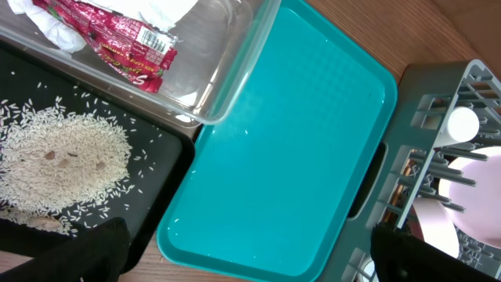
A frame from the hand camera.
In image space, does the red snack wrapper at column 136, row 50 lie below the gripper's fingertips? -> No.
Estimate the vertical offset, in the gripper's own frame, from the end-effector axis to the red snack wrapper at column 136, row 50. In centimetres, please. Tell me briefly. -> It's 4.1 cm up.
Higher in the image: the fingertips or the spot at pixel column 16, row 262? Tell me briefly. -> The fingertips are higher in the image.
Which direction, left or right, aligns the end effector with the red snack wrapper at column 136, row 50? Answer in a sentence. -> The lateral correction needed for the red snack wrapper at column 136, row 50 is to the left.
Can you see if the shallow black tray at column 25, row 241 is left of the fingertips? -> Yes.
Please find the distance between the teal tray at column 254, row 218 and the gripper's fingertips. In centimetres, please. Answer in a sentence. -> Distance from the claw tips to the teal tray at column 254, row 218 is estimated at 31.8 cm.
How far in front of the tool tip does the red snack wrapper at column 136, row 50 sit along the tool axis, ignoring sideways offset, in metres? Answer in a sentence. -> Only counting the approach direction, the red snack wrapper at column 136, row 50 is forward of the fingertip plane by 0.217 m.
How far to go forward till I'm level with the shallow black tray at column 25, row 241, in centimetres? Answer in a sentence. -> Looking down the gripper's axis, the fingertips are behind the shallow black tray at column 25, row 241 by 13.6 cm.
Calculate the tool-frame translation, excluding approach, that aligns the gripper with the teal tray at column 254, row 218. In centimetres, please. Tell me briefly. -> Go 0.5 cm right and 21.2 cm down.
